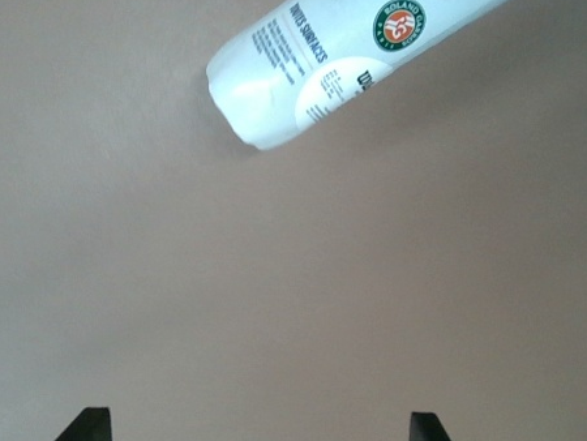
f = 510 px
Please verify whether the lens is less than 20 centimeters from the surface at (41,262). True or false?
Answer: false
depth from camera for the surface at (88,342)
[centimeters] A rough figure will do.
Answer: 48 centimeters
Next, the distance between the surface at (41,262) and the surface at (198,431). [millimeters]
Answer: 232 millimeters
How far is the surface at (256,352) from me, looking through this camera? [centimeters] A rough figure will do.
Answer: 47 centimeters
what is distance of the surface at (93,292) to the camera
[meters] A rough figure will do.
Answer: 0.46 meters
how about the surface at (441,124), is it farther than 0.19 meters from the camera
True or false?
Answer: true
